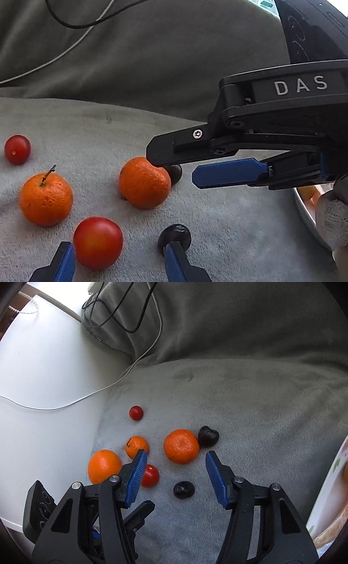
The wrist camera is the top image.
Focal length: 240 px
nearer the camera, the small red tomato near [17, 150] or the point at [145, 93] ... small red tomato near [17, 150]
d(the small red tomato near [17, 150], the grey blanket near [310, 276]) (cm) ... 29.6
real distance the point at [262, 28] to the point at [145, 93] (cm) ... 20.5
